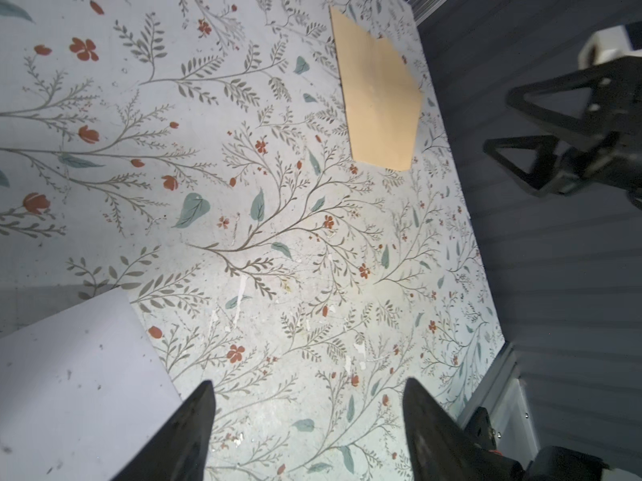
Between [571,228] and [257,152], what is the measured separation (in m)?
0.573

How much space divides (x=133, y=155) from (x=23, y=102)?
0.061m

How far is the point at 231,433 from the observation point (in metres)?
0.204

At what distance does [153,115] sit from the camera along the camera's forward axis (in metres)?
0.207

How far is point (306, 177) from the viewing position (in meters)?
0.302

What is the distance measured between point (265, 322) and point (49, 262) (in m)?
0.152

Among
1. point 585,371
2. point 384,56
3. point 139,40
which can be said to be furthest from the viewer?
point 585,371

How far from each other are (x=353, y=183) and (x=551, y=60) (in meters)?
0.447

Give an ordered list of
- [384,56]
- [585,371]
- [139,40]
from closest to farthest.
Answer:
[139,40] → [384,56] → [585,371]

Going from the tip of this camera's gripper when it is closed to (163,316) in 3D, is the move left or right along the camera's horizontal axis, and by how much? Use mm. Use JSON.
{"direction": "left", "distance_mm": 108}

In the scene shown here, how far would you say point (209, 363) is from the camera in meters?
0.202

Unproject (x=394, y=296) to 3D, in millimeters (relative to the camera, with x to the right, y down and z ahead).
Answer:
(97, 70, 369)

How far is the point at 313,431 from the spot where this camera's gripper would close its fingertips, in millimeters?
195

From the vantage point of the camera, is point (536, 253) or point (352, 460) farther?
point (536, 253)

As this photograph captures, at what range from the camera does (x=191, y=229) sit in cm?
21.0

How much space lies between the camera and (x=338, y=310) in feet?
0.975

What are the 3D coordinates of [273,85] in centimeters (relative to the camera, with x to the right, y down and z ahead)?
(-5.3, -15.9, 29.4)

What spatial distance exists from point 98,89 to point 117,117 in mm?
21

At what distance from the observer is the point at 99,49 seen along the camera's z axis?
190 mm

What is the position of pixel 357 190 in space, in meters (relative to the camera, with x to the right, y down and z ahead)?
(0.047, -0.061, 0.358)

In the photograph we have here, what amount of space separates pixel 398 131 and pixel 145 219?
0.399m

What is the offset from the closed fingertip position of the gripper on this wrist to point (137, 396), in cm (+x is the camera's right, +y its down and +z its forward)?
(-11.0, 4.1, 7.1)

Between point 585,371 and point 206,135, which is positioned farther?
point 585,371

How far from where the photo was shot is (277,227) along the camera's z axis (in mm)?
265

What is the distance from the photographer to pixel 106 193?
0.583 ft

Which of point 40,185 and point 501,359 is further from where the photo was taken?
point 501,359

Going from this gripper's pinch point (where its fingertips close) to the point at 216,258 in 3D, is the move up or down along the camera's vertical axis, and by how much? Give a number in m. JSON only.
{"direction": "up", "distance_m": 0.037}
